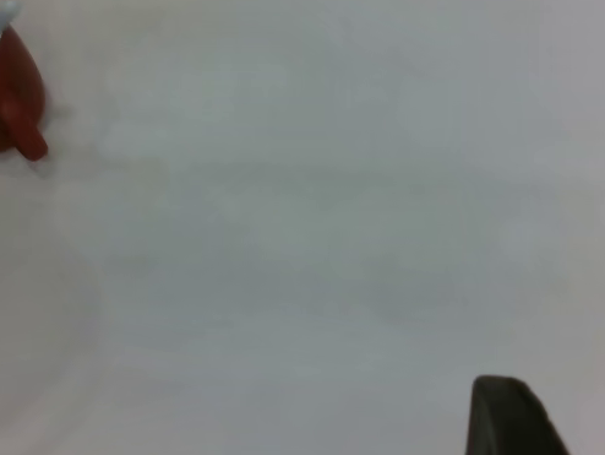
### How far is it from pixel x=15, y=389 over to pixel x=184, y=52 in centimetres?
It comes to 29.8 centimeters.

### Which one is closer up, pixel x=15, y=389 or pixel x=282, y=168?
That's pixel x=15, y=389.

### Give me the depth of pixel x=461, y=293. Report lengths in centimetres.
I'd say 51.7 centimeters.

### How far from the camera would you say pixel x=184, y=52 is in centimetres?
It's 61.3 centimeters away.

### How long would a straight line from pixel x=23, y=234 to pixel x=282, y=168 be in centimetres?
Roughly 19.3 centimeters in a straight line.

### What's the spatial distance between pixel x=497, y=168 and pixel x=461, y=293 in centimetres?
Looks like 11.0 centimeters.

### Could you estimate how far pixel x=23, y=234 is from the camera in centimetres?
About 52.8 centimeters from the camera.

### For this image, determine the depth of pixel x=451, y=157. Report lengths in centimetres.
57.1 centimeters from the camera.

